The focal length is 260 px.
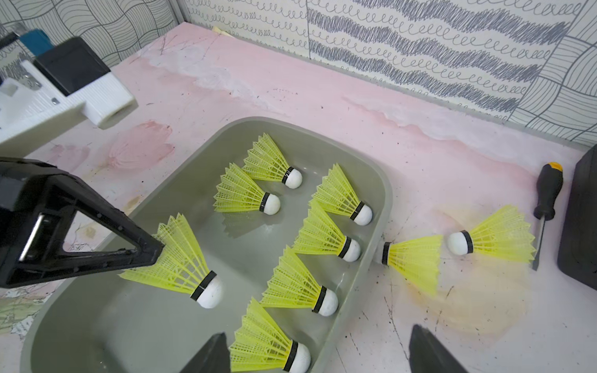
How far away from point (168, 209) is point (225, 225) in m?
0.071

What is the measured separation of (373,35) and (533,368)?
50.1cm

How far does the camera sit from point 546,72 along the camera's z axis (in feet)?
1.215

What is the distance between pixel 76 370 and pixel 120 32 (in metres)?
0.654

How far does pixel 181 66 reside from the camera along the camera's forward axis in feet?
1.952

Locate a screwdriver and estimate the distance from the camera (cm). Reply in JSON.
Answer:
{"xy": [546, 205], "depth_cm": 31.5}

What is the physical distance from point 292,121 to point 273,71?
0.494 feet

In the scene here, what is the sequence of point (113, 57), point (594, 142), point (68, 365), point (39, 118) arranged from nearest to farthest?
point (39, 118) < point (68, 365) < point (594, 142) < point (113, 57)

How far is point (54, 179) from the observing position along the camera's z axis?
173 mm

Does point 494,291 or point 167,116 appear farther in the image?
point 167,116

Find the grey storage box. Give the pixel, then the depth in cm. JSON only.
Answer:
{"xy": [107, 332], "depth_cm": 30.0}

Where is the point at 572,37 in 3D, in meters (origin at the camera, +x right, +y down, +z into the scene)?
(0.366, -0.185, 0.331)

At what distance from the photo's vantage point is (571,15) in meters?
0.319

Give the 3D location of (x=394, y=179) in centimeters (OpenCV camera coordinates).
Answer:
(14.3, -0.9, 38.1)

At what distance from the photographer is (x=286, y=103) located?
19.55 inches

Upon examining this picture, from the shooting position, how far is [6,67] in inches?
20.52

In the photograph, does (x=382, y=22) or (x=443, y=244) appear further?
(x=382, y=22)

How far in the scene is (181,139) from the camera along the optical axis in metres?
0.469

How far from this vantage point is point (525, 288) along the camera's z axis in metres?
0.279
